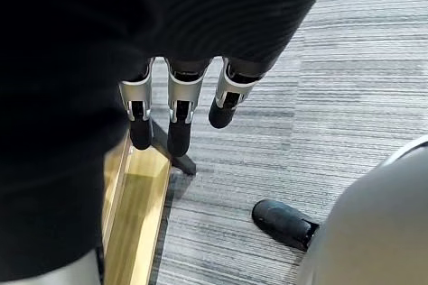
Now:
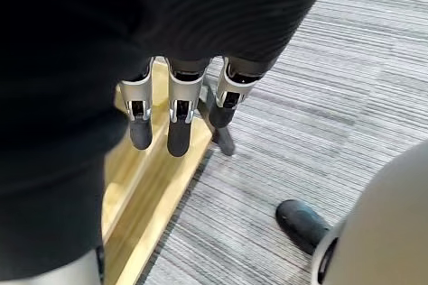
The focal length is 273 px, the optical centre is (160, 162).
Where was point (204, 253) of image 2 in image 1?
[198, 279]
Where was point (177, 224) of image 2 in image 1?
[163, 257]
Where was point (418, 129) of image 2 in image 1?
[350, 104]
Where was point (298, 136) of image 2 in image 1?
[249, 139]
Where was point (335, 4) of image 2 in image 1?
hidden
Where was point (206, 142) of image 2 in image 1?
[167, 169]
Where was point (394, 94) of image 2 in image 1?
[319, 79]
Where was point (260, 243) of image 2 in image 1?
[247, 250]
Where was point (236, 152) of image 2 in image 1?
[198, 170]
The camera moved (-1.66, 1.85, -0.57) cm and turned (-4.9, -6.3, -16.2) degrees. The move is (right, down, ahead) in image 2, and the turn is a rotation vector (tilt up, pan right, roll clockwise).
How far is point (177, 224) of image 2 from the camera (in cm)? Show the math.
Match in image 1: (163, 257)
Lens distortion: small
With the camera's turn undone = (163, 257) rotated by (4.9, 6.3, 16.2) degrees = (169, 233)
Parallax in y = 233 - 224 = 9 px, too small to triangulate
Depth by eye ~ 59.9 cm
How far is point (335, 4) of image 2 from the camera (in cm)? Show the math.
Match in image 1: hidden, so can't triangulate
Depth by eye ~ 59.0 cm
